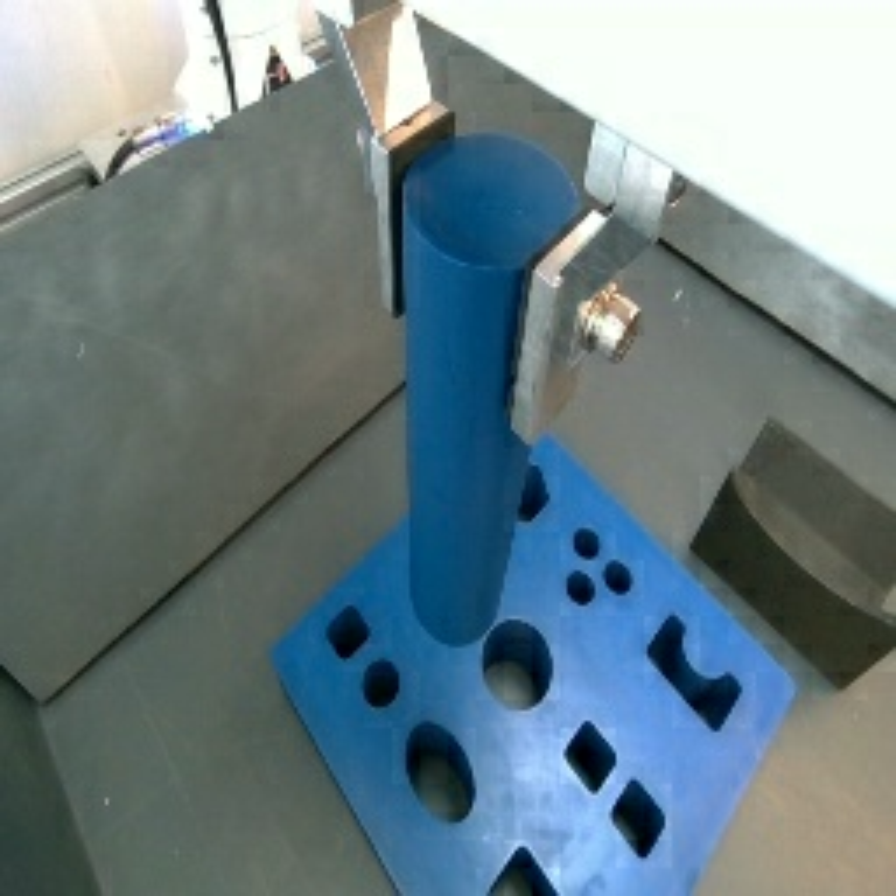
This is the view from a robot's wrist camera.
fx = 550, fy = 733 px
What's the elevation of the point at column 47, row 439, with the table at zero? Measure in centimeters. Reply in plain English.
Its height is 10.2 cm.
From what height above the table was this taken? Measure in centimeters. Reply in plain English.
The camera is at 36.8 cm.
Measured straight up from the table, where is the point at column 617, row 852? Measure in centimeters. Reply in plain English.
Its height is 5.1 cm.
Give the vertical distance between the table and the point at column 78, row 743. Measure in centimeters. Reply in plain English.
Its height is 0.0 cm.
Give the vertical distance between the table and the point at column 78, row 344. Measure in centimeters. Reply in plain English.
It's 12.4 cm up.
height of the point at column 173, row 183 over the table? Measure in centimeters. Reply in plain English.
It's 15.5 cm up.
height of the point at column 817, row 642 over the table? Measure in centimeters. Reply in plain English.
It's 1.9 cm up.
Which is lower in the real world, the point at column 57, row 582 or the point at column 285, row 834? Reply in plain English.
It's the point at column 285, row 834.
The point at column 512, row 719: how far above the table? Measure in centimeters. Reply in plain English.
Its height is 5.1 cm.
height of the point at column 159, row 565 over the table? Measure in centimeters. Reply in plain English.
It's 2.1 cm up.
